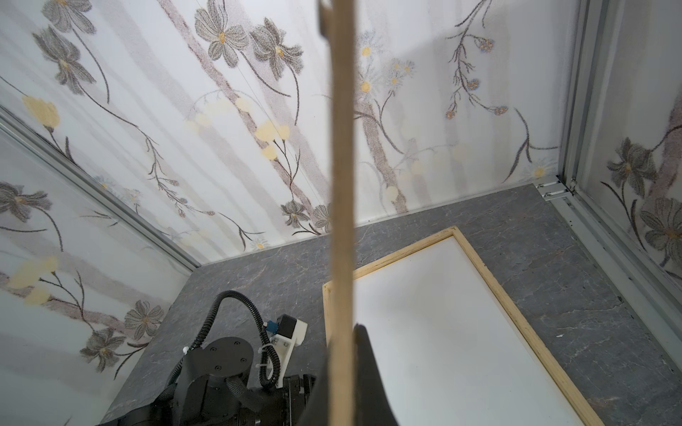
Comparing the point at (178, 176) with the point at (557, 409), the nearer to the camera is the point at (557, 409).
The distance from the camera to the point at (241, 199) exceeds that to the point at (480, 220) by 17.9 cm.
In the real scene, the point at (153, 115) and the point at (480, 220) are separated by 80.2 cm, point to point.
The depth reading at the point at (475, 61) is 45.7 cm.
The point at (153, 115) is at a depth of 57.8 cm.
